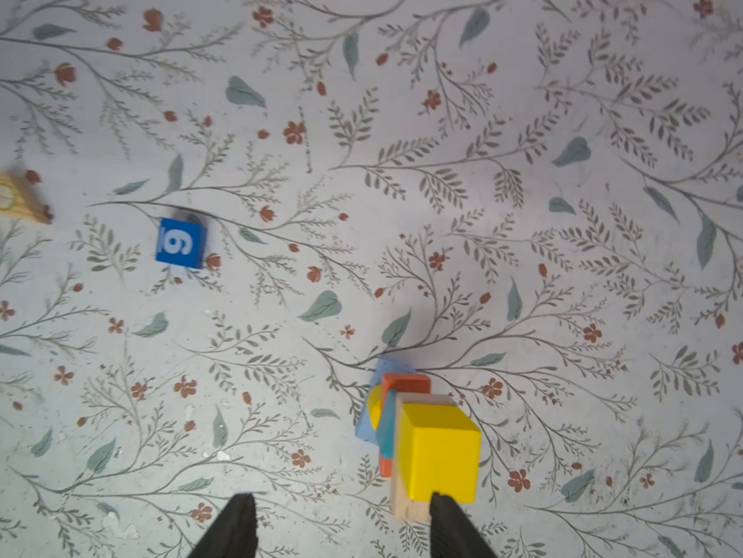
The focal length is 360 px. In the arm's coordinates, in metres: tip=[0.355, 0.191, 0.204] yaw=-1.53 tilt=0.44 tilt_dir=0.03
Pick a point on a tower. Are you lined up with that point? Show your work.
Tower: pixel (421, 438)
Going straight down, the gripper lands at: (337, 373)
Offset right in the image ~ 0.035 m
Offset up in the image ~ 0.001 m
Image right, in the arm's axes = (cos(yaw), sin(yaw)) = (cos(-1.53), sin(-1.53)) = (0.041, -0.999)
Image up, in the arm's axes = (-sin(yaw), cos(yaw)) = (0.999, 0.041)
Move = offset right * image right + offset up * image up = 0.035 * (0.041, -0.999) + 0.001 * (0.999, 0.041) = (0.002, -0.035) m
Target = tip + move = (0.355, 0.191) + (0.002, -0.035) = (0.357, 0.156) m
Distance to move = sqrt(0.002**2 + (-0.035)**2) = 0.035 m
Lined up (within 0.02 m)? 0.035 >= 0.02, so no
